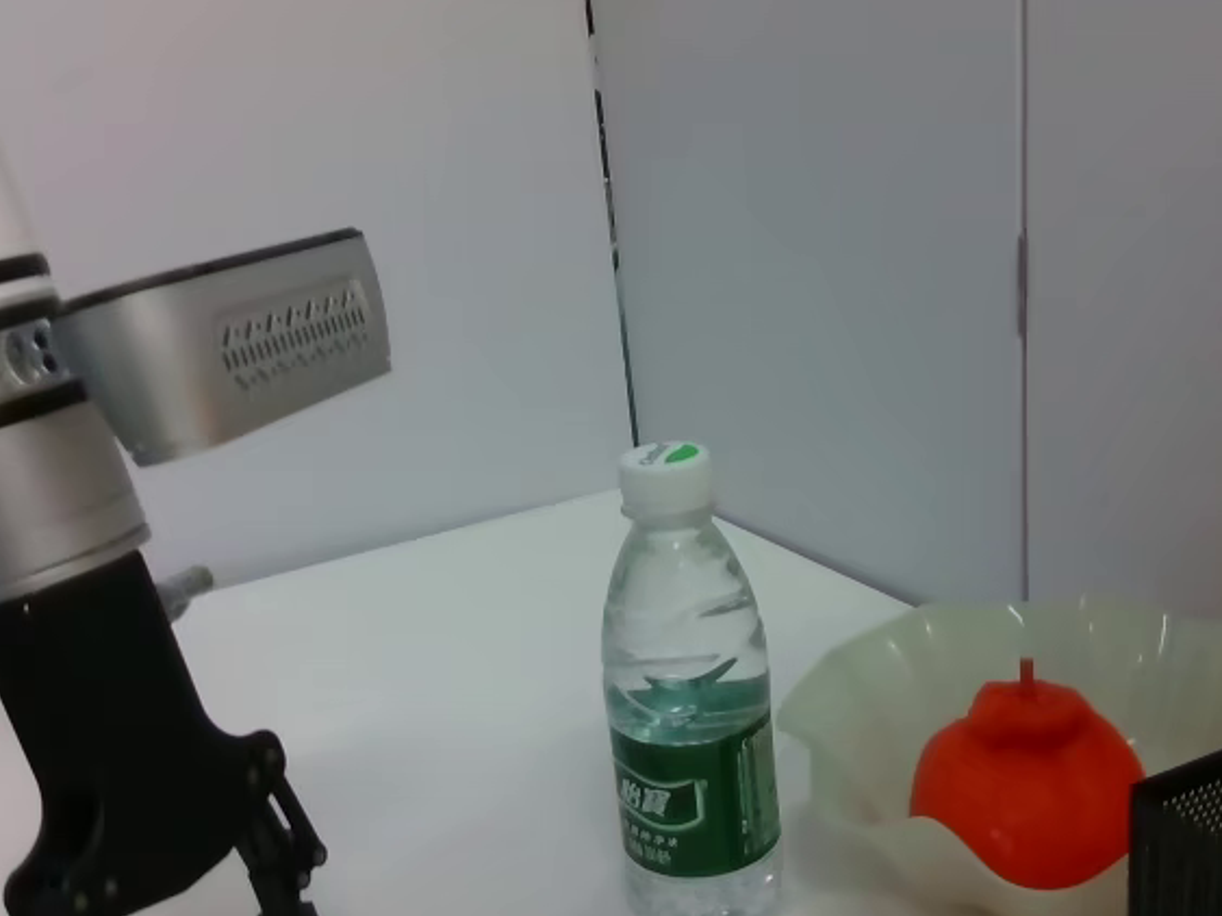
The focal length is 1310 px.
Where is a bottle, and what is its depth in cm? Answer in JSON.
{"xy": [693, 726], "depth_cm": 45.2}
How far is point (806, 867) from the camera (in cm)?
52.2
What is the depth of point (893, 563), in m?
0.764
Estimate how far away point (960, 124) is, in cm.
62.9
